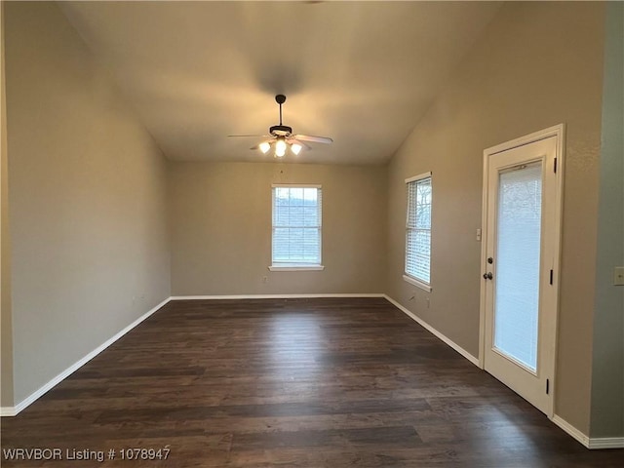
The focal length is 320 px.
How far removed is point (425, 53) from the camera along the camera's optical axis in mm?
3426

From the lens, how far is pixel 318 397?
2.66 meters

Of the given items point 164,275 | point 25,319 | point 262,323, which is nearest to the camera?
point 25,319

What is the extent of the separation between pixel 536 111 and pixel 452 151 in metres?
1.26

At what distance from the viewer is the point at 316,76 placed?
376 cm

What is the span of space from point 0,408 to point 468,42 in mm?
5133

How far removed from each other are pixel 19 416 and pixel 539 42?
4808 millimetres

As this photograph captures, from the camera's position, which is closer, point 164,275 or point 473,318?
point 473,318

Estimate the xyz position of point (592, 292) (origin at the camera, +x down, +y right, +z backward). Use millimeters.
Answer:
(377, 1791, -2070)

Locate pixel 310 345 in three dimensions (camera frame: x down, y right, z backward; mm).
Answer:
(1304, -17, -3785)

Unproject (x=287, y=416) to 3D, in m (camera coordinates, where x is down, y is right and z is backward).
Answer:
(1.35, -0.18, -2.39)

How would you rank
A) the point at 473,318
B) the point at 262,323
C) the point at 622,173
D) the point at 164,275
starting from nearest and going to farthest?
the point at 622,173 < the point at 473,318 < the point at 262,323 < the point at 164,275

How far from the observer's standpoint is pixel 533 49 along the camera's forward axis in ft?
8.36

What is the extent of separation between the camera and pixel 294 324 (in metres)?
4.59

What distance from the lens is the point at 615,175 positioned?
202cm

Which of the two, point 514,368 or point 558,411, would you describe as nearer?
point 558,411

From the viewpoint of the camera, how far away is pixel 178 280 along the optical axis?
19.8 ft

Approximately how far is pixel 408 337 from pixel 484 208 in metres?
1.86

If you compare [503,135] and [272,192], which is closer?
[503,135]

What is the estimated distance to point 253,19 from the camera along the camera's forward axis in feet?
10.0

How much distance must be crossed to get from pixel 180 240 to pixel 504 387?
5329 mm

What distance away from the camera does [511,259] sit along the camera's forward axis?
112 inches

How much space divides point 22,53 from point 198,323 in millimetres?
3470
